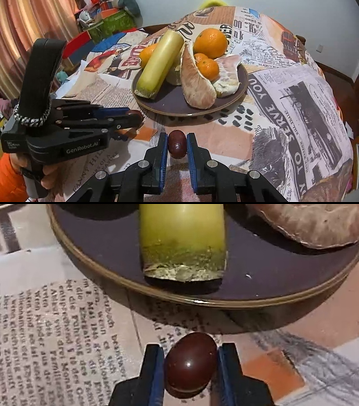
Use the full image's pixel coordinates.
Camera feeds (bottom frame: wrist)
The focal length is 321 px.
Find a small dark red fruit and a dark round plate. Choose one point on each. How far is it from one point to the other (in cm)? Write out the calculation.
Small dark red fruit: pixel (191, 365), depth: about 11.6 cm
Dark round plate: pixel (276, 271), depth: about 15.2 cm
Difference across the image: about 5.4 cm
Depth difference = 15.2 - 11.6 = 3.6 cm
Straight-line distance = sqrt(difference across the image^2 + depth difference^2) = sqrt(5.4^2 + 3.6^2) = 6.5 cm
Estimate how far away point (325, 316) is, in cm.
15.1
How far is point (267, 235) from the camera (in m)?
0.174
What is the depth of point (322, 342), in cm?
14.3
